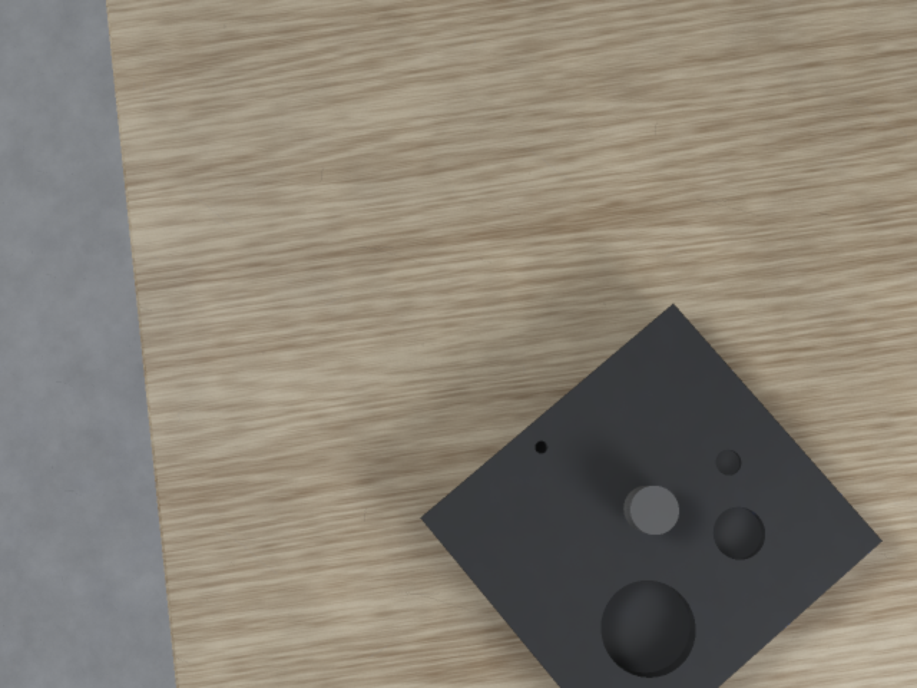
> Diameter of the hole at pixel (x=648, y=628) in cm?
Around 4.5 centimetres.
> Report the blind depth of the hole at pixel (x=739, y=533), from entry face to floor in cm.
Around 0.7 centimetres.
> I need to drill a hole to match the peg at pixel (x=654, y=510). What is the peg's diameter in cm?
Around 2.2 centimetres.
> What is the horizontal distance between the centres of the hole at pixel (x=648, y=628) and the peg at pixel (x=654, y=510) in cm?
Around 5.6 centimetres.
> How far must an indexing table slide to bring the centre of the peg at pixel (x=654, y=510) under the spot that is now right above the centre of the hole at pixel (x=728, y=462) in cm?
Around 4.5 centimetres.
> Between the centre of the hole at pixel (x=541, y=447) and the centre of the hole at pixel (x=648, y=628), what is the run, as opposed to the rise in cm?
Around 9.8 centimetres.
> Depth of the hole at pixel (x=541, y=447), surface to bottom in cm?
Around 0.8 centimetres.
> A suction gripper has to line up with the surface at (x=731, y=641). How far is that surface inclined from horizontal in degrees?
Around 0 degrees.
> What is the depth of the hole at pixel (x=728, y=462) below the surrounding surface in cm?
Around 0.3 centimetres.
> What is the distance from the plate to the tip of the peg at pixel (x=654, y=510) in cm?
Around 2.0 centimetres.
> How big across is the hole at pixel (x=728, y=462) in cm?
Around 1.2 centimetres.
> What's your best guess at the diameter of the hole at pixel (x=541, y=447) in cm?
Around 0.6 centimetres.
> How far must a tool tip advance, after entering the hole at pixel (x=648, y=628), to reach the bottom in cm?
Around 1.3 centimetres.
